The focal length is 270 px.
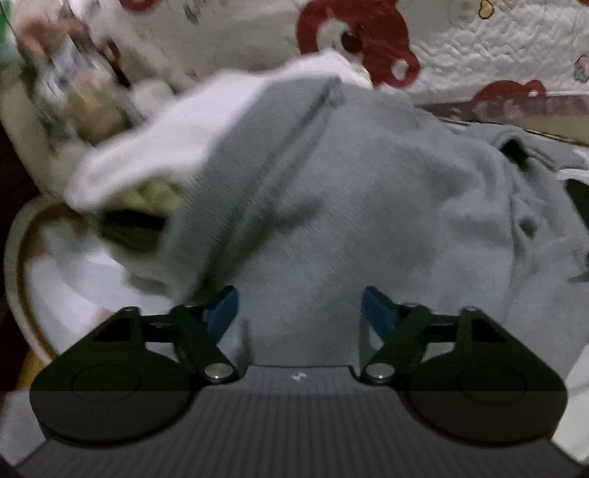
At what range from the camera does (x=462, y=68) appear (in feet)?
1.274

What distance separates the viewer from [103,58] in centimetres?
39.0

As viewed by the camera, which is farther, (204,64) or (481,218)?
(204,64)

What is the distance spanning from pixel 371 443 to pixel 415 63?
1.845 feet

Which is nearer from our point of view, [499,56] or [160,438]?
[160,438]

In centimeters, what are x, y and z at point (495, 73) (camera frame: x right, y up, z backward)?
(40.2, 35.1, -37.3)

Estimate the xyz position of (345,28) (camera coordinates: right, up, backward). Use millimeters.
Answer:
(80, 384, -372)

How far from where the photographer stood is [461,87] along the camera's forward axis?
1.364ft

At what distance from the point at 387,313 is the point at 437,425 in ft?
0.231

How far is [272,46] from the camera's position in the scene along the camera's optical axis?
0.402 meters

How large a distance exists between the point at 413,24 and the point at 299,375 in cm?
55.7

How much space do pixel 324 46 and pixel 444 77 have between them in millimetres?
242

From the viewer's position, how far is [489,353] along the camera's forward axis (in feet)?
0.199

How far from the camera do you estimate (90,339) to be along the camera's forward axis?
0.209 feet

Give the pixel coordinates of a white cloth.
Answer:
(177, 140)

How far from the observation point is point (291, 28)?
0.376 m

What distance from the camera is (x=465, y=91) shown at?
420 millimetres

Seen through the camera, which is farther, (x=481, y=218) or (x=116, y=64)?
(x=116, y=64)
